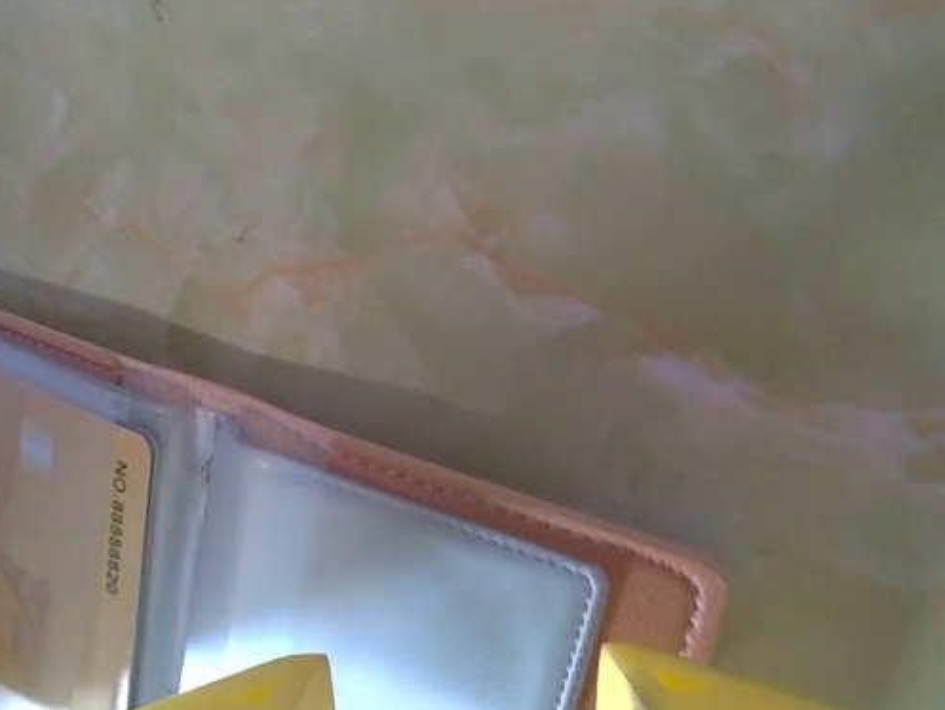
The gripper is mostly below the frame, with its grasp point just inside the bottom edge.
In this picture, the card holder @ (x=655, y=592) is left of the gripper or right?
Going by the photo, right.
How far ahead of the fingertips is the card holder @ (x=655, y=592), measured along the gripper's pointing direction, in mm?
About 14 millimeters, forward only.
